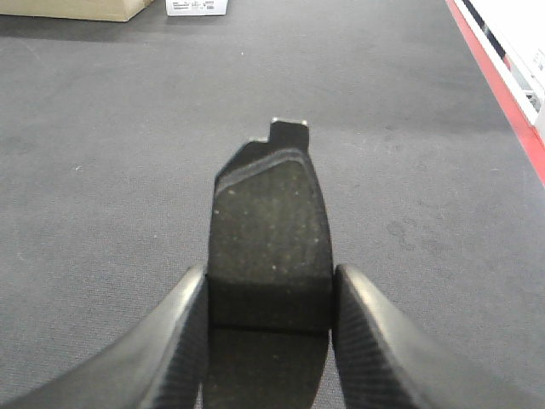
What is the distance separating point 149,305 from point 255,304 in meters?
0.313

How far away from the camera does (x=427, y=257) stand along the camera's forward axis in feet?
1.434

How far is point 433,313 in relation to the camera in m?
0.389

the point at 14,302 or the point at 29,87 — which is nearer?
the point at 14,302

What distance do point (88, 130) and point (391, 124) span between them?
17.67 inches

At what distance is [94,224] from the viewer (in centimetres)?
48.0

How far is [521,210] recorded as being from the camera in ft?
1.598

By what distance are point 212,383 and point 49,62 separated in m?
0.854

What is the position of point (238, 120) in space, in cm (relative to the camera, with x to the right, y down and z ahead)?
(-5.3, -11.0, 64.4)

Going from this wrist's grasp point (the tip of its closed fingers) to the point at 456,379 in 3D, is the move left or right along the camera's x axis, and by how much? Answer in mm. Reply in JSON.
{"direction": "right", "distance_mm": 29}

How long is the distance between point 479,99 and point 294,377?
677 mm

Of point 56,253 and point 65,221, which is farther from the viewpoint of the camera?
point 65,221

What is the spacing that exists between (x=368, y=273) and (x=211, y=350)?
32.8 cm

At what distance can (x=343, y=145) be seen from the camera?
1.938 feet

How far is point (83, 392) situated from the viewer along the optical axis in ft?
0.201

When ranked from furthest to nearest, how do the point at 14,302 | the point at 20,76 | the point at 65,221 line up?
the point at 20,76
the point at 65,221
the point at 14,302

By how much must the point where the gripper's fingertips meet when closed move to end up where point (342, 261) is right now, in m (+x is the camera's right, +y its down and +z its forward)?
(0.072, 0.042, 0.315)

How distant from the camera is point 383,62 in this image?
2.584ft

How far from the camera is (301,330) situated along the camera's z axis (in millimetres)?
119

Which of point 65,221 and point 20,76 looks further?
point 20,76

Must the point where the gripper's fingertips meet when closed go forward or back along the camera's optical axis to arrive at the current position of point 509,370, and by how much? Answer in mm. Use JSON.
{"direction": "forward", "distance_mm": 227}

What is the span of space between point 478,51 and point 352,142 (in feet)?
1.351

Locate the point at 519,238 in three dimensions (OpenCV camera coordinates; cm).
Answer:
(26.5, 4.9, 45.5)

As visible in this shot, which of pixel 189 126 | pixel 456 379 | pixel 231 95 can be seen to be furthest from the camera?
pixel 231 95

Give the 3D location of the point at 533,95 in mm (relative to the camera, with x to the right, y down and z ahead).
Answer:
(429, -159, 698)

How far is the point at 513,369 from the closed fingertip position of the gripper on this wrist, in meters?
0.323

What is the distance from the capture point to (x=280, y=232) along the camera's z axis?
4.62 inches
